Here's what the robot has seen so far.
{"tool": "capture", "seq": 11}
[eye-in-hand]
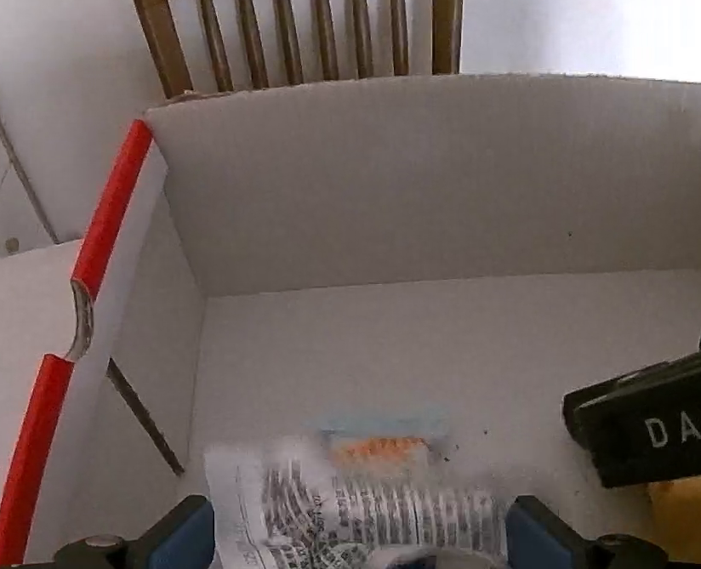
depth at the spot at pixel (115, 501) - 18 centimetres
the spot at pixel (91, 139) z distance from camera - 98 centimetres
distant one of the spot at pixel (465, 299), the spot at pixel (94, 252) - the spot at pixel (465, 299)
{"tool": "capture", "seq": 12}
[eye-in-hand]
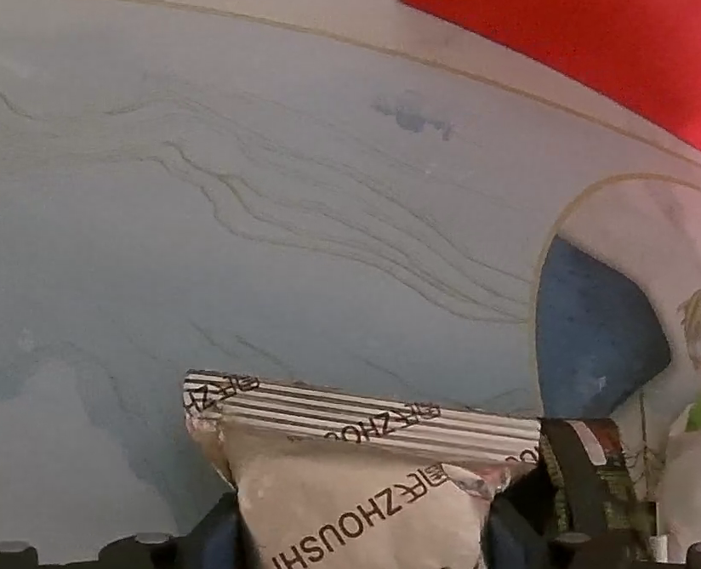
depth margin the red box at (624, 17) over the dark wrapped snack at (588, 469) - 11 centimetres
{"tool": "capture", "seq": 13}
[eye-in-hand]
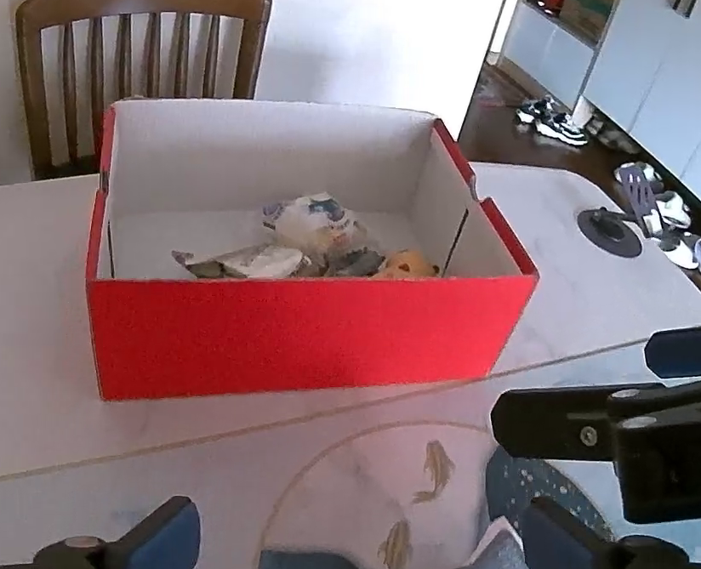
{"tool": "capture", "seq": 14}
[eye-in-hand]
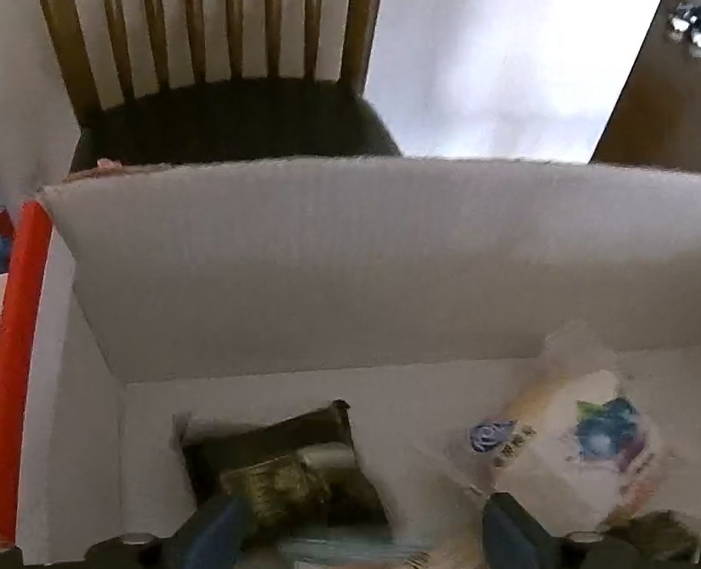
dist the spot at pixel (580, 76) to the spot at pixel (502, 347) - 103 centimetres
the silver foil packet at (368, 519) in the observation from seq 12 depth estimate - 13 centimetres
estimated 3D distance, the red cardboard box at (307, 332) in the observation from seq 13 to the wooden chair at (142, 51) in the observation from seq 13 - 92 centimetres
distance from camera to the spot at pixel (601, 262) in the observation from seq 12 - 26 centimetres
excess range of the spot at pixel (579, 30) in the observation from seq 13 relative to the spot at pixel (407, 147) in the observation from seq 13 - 204 centimetres
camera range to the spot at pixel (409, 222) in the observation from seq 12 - 23 centimetres
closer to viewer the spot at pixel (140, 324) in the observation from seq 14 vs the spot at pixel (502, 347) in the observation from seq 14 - the spot at pixel (140, 324) in the observation from seq 14
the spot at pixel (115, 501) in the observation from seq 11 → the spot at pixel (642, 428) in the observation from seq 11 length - 15 centimetres
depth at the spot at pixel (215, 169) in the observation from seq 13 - 52 centimetres
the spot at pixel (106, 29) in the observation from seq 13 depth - 103 centimetres
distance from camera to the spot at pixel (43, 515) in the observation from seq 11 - 14 centimetres
